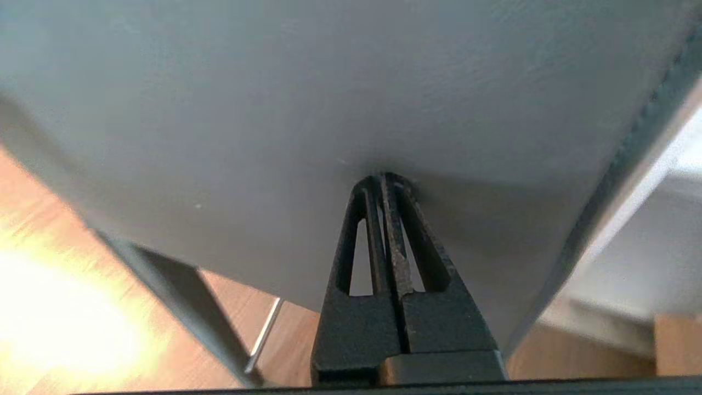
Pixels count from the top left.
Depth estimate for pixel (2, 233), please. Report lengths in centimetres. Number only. 105.0
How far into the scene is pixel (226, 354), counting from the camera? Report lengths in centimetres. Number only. 60.8
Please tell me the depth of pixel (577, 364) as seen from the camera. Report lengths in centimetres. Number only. 70.2
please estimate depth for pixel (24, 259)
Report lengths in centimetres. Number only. 98.4
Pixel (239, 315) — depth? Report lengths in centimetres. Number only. 82.7
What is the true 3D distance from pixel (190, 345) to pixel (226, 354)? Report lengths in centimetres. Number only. 24.0
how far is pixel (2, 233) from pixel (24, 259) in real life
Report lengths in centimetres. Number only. 15.7
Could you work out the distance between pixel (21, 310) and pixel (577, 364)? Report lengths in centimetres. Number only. 129.9
